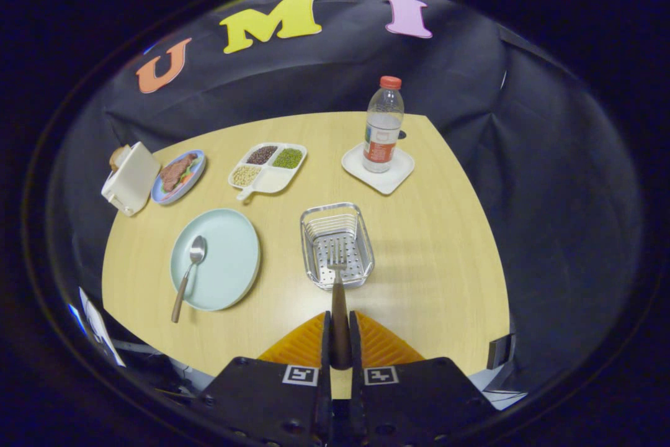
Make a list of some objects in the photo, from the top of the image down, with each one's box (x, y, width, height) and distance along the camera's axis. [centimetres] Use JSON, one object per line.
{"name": "plastic bottle", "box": [363, 76, 41, 97], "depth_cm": 25.8}
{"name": "white divided tray", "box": [228, 142, 79, 59], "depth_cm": 38.7}
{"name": "white square plate", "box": [342, 142, 72, 53], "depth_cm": 41.0}
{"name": "metal wire basket", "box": [300, 202, 74, 88], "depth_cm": 29.1}
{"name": "light blue plate", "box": [170, 209, 90, 101], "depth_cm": 29.0}
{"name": "spoon", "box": [171, 235, 35, 88], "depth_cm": 29.6}

